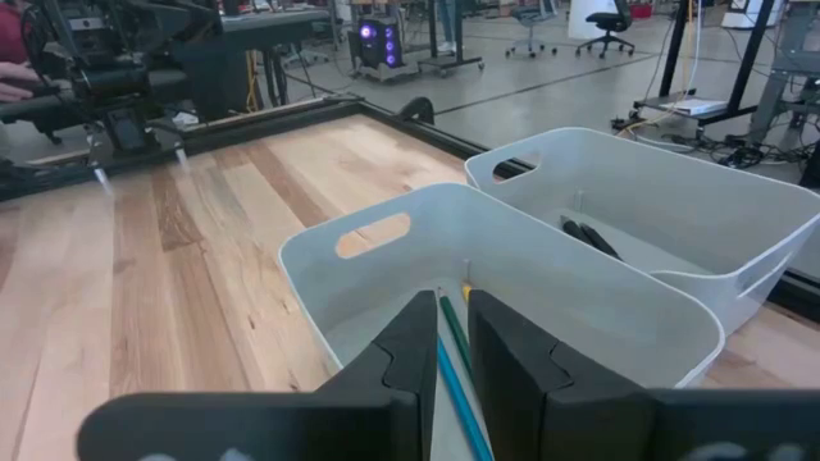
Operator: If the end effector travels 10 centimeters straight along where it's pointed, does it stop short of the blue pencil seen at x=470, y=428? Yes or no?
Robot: No
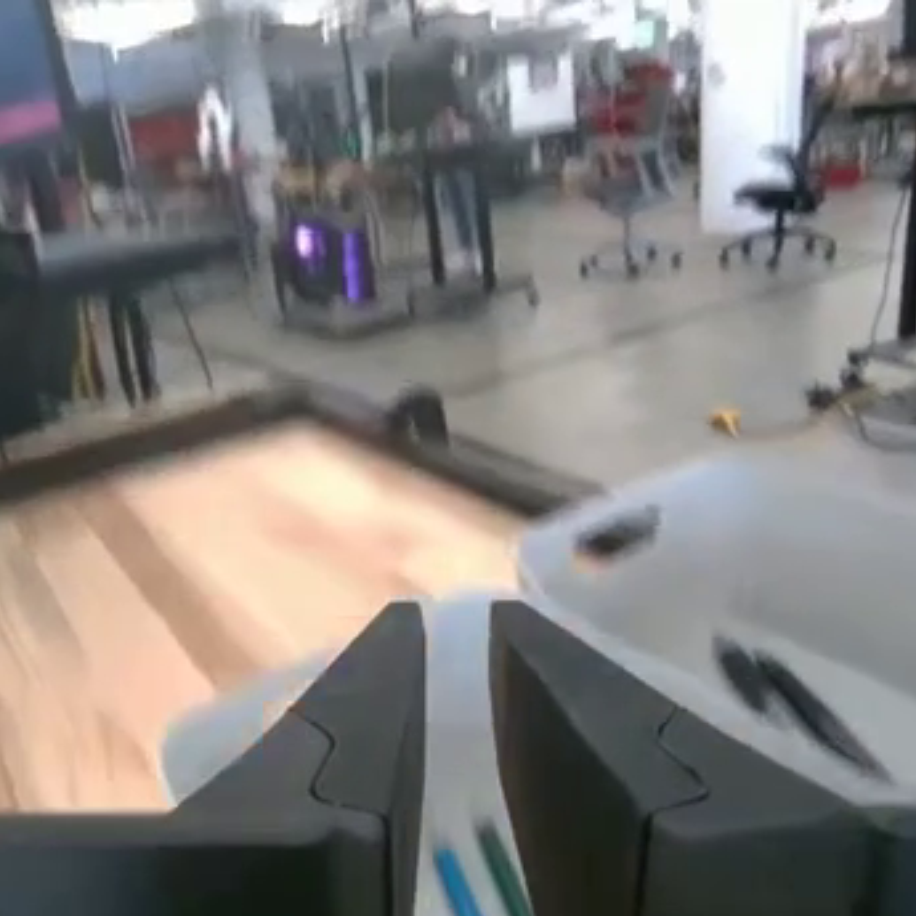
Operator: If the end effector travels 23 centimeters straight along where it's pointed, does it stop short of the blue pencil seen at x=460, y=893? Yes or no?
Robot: No
